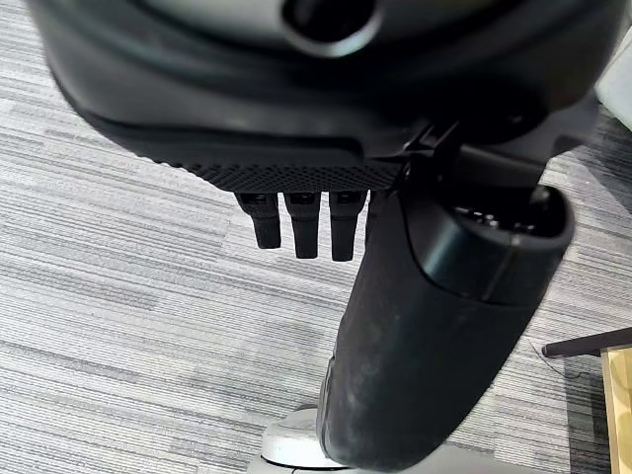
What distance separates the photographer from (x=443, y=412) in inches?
2.64

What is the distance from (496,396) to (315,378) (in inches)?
12.47

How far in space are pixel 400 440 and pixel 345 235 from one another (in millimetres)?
101

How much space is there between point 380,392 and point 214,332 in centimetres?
50.0

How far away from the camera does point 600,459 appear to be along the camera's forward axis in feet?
1.64

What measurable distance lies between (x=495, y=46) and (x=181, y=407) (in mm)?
561

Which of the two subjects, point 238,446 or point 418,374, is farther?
point 238,446

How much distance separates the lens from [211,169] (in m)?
0.08

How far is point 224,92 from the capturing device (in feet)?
0.16

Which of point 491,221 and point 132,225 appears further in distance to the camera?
point 132,225

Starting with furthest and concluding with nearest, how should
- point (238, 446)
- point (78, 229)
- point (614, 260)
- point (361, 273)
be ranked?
point (614, 260) > point (78, 229) > point (238, 446) > point (361, 273)

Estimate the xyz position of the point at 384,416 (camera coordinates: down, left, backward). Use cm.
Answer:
(3.8, -1.2, -6.9)

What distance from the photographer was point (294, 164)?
0.07 metres

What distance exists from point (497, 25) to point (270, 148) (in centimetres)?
4.0

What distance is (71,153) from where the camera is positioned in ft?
1.95

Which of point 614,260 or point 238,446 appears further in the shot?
point 614,260

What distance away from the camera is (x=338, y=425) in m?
0.08

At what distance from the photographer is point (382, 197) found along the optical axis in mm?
89

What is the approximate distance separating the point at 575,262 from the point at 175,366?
2.625 feet

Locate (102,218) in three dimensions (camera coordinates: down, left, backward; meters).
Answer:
(-0.053, 0.421, -0.553)

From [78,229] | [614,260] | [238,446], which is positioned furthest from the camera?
[614,260]

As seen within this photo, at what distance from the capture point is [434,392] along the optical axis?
6.3 centimetres

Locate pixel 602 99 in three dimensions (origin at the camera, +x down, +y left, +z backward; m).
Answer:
(-0.314, -0.573, -0.638)
